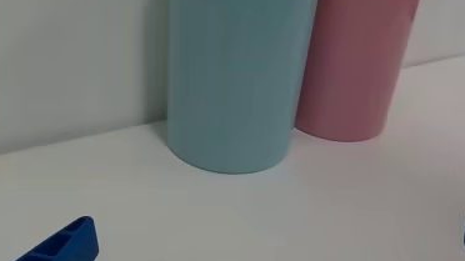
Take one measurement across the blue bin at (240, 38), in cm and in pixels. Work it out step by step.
True size ≈ 14.3 cm
Edge pixels: (171, 48), (303, 69)
Size in the image = sqrt((303 - 171)^2 + (69 - 48)^2) = 134 px
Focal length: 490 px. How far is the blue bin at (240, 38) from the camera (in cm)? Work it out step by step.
Depth = focal length * true size / size in the image = 490 * 14.3 / 134 = 52.3 cm
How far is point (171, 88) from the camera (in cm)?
54.2
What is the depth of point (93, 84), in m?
0.555
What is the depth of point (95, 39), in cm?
53.4
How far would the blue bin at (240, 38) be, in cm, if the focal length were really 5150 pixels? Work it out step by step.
Depth = focal length * true size / size in the image = 5150 * 14.3 / 134 = 549.6 cm
